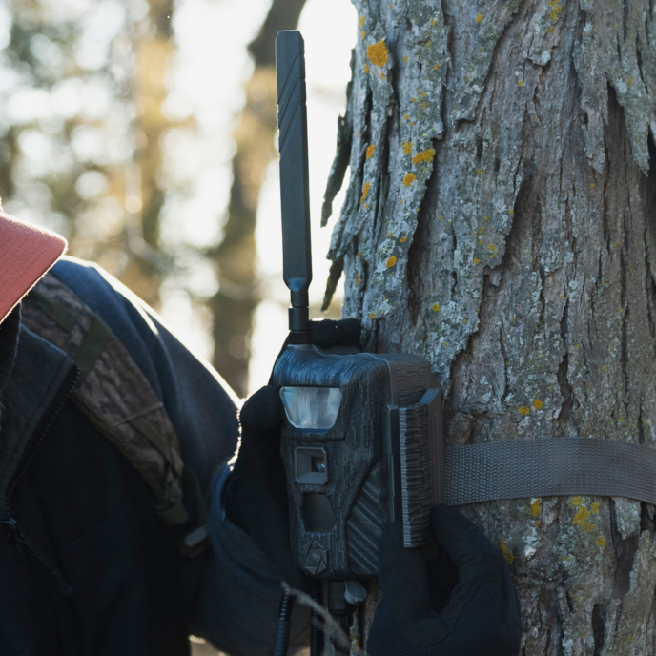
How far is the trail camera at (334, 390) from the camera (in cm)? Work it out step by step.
Endpoints: (289, 30), (355, 584)
True size ≈ 33.6 cm
Size in the image = √((355 - 289)² + (584 - 30)²) = 558 px
Focal length ≈ 2920 px
Depth = focal length · true size / size in the image = 2920 · 33.6 / 558 = 175.8 cm
